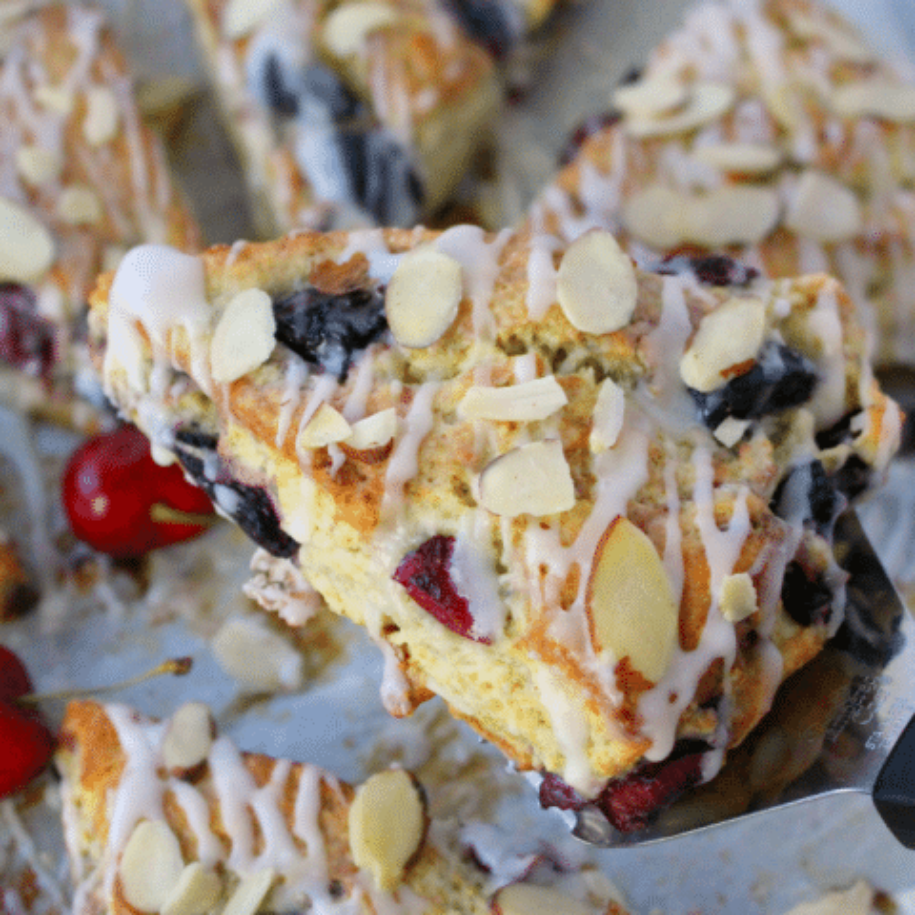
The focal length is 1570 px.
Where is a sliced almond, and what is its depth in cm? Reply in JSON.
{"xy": [631, 601], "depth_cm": 19.2}
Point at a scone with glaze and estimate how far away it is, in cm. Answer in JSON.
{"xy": [525, 467], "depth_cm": 19.5}
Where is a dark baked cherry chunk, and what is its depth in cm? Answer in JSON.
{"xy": [761, 387], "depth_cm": 21.0}
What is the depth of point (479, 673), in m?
0.203
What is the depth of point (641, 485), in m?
0.200
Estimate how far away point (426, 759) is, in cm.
25.7
